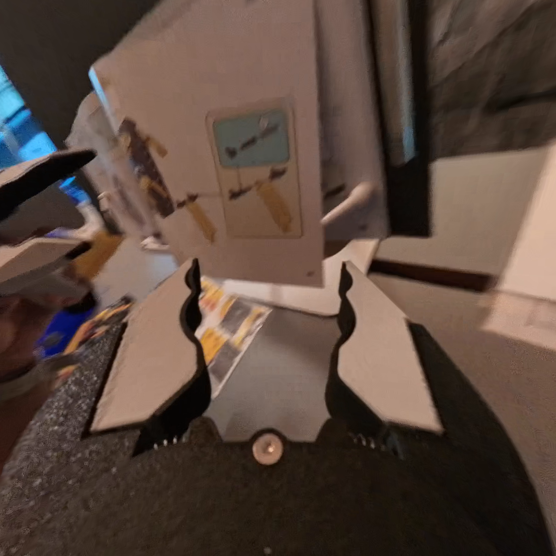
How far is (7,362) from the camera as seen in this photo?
0.224 meters

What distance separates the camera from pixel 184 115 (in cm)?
13.9

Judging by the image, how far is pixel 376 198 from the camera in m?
0.121

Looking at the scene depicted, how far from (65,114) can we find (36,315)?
0.664ft

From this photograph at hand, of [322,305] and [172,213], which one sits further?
[322,305]

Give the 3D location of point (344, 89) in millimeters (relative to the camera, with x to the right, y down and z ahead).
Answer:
(25, -70, 99)

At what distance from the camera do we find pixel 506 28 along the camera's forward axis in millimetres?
1575

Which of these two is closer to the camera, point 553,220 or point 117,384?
point 117,384

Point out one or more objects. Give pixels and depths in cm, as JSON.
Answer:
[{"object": "booklet page", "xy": [249, 176], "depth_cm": 14.0}]

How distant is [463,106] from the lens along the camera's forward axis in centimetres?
142.7

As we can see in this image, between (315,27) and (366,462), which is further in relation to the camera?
(315,27)

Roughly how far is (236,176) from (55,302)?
0.204 meters

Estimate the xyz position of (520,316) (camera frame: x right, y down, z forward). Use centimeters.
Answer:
(18.8, 3.1, 20.3)

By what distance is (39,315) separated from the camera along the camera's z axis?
0.229 m

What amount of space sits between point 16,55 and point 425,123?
1.264 ft

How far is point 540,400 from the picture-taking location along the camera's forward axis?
0.568 ft

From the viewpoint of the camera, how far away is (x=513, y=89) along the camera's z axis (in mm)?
1305

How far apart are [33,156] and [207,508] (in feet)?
21.373
